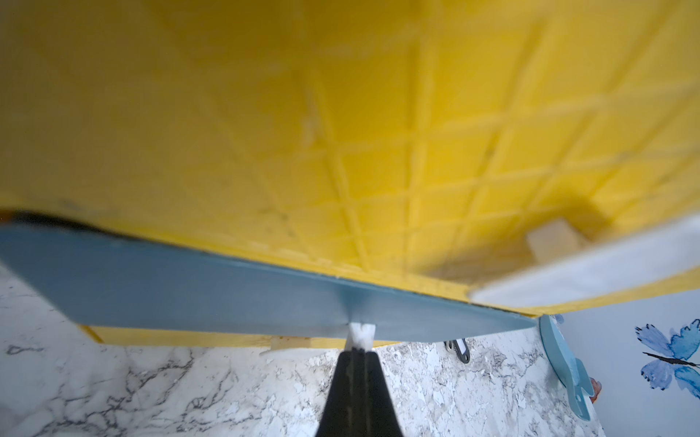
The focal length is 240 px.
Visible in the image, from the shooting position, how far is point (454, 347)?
12.03 inches

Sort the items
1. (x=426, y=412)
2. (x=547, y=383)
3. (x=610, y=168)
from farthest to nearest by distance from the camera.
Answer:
1. (x=547, y=383)
2. (x=426, y=412)
3. (x=610, y=168)

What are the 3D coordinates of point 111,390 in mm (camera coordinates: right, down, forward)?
(-127, 82, 128)

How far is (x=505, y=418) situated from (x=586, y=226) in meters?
0.378

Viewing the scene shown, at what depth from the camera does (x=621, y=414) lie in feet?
1.653

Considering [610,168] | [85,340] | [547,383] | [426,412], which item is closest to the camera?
[610,168]

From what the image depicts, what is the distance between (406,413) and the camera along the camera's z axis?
0.746 ft

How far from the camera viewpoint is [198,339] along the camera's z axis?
143 millimetres

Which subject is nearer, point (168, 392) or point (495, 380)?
point (168, 392)

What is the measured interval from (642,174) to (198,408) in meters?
0.208

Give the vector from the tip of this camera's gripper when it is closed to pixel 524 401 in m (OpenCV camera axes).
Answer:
(0.245, 0.190, 0.256)

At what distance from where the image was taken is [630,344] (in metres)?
0.513

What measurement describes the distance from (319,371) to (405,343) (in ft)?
0.351

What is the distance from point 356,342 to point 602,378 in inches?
29.34

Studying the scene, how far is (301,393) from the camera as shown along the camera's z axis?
0.595 ft

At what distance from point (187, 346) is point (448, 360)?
0.887 ft

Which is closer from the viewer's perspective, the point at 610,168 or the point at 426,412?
the point at 610,168

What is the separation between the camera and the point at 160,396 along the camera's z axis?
0.451ft

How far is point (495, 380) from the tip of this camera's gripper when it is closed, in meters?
0.336

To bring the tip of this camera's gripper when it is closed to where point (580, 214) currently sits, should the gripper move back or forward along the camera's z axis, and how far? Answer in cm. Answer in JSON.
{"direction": "back", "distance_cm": 4.6}

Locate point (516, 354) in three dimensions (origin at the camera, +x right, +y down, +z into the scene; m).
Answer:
(0.260, 0.198, 0.391)

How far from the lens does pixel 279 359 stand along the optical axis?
0.588 ft

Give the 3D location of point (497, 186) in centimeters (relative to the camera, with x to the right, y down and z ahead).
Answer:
(2.7, -0.6, 4.6)

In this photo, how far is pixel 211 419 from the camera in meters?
0.146

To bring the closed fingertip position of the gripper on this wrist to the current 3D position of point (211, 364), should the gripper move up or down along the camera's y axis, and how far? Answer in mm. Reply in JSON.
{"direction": "down", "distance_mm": 35}
